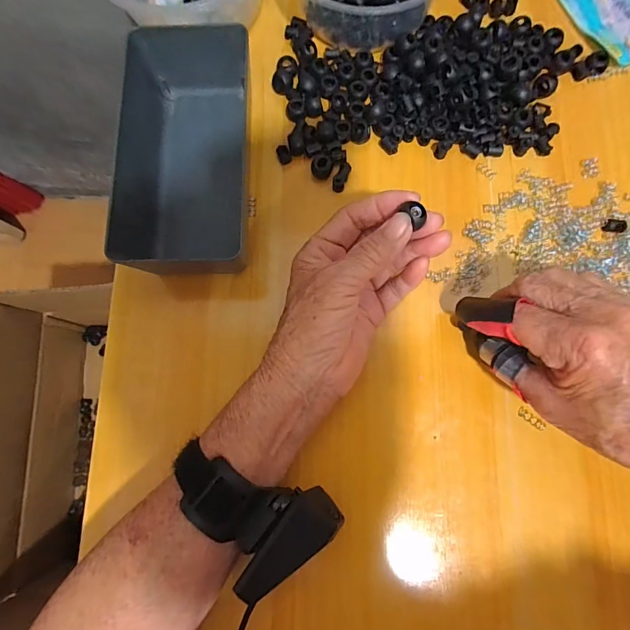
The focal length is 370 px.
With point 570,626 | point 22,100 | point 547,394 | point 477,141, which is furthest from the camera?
point 22,100

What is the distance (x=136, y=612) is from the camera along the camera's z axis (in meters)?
0.192

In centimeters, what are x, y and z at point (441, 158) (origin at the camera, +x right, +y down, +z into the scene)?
(10.4, -12.8, 30.7)

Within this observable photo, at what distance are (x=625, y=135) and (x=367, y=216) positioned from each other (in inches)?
9.72

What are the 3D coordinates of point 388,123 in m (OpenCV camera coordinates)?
(0.060, -0.155, 0.303)

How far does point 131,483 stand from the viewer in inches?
10.30

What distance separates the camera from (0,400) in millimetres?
568

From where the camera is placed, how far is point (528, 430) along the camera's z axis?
26.5cm

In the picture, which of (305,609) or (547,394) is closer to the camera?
(547,394)

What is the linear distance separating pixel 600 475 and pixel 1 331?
759 mm

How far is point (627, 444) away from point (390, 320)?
0.498ft

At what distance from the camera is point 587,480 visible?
25.7 cm

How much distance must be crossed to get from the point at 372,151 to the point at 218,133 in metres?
0.133

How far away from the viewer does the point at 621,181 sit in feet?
0.984

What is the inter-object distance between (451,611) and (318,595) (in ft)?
0.281

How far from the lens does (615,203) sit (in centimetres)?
29.3

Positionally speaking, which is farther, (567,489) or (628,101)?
(628,101)

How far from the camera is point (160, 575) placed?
194 millimetres

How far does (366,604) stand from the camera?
243mm

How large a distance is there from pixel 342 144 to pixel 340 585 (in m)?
0.323

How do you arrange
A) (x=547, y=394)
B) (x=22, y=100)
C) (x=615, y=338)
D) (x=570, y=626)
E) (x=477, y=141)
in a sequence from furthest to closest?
1. (x=22, y=100)
2. (x=477, y=141)
3. (x=570, y=626)
4. (x=547, y=394)
5. (x=615, y=338)

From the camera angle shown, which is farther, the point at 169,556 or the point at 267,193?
the point at 267,193

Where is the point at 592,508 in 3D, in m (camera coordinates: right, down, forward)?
(0.188, 0.131, 0.253)
